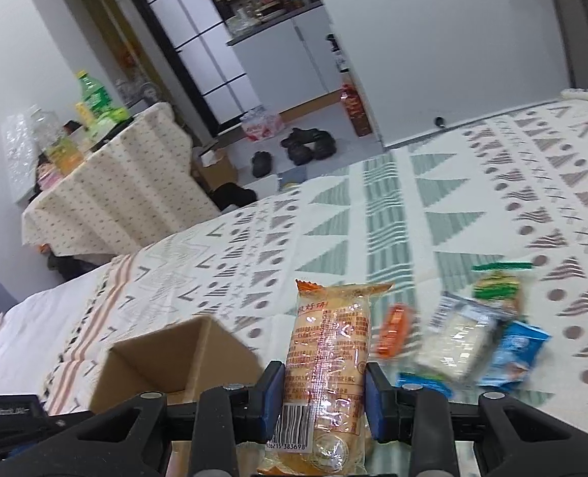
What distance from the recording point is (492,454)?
6.3 centimetres

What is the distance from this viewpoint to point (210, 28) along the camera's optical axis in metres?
2.872

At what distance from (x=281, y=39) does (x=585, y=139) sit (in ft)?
8.035

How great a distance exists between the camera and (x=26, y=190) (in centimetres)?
149.9

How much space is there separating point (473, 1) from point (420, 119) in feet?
1.927

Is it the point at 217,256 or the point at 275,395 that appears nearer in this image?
the point at 275,395

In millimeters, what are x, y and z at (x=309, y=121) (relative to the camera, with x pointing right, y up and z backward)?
(94, 811, -2546)

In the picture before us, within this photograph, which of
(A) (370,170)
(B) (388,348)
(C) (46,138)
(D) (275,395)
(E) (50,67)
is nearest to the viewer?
(D) (275,395)

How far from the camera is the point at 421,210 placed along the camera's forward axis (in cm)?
47.1

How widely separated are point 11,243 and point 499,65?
2301mm

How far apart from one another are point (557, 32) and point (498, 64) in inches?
12.91

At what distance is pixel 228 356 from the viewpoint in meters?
0.308

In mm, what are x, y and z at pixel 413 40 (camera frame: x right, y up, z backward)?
(461, 812, -1333)

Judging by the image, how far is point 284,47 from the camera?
2469 millimetres

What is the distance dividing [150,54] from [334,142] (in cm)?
218.5

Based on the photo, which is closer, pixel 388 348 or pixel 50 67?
pixel 388 348

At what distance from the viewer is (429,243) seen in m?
0.413

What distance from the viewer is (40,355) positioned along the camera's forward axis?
2.326 ft

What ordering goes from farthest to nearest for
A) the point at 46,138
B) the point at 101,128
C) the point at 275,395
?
the point at 101,128
the point at 46,138
the point at 275,395

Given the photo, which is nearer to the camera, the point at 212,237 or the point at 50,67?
the point at 212,237

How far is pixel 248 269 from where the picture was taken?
56.7 cm

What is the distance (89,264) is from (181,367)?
1.333 m

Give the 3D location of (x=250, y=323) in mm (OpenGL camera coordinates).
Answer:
(-53, -102, -450)
